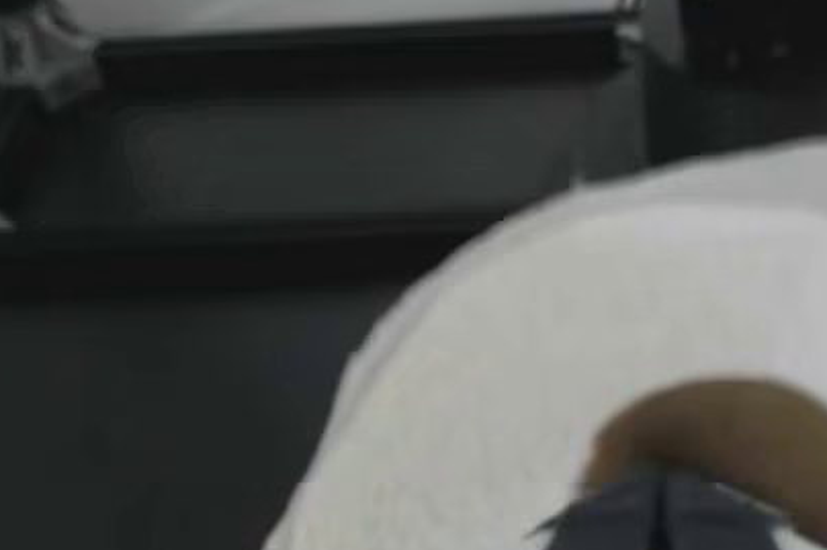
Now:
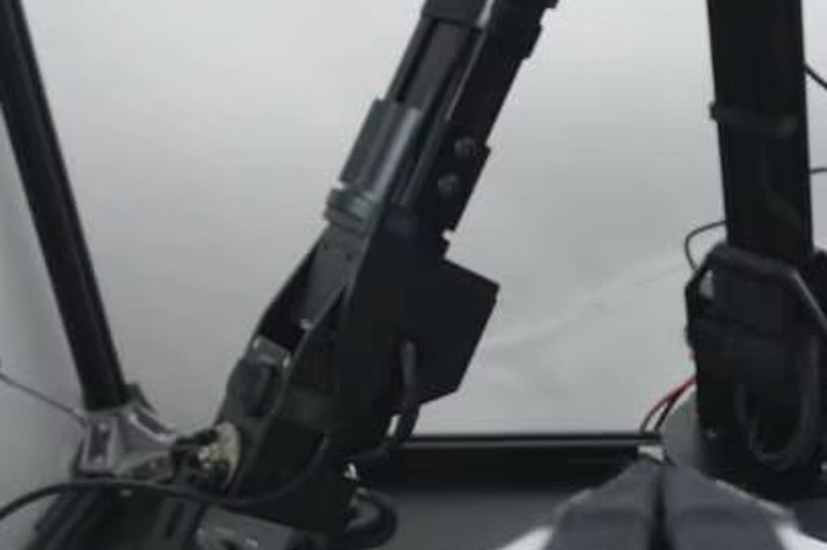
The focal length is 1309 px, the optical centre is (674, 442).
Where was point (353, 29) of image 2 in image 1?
out of view
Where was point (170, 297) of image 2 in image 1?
out of view
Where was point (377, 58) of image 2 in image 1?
out of view
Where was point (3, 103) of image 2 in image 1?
out of view
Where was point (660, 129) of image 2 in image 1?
out of view
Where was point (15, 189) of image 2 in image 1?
out of view
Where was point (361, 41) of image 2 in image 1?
out of view
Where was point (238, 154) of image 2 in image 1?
out of view
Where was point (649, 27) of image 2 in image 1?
out of view
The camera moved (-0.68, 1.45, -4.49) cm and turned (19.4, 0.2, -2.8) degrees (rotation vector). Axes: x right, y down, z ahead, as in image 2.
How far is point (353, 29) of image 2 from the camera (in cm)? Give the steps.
Match in image 1: out of view, so can't triangulate
Depth by eye: about 63.6 cm
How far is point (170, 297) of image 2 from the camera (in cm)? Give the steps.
Match in image 1: out of view, so can't triangulate
Depth by eye: about 70.5 cm
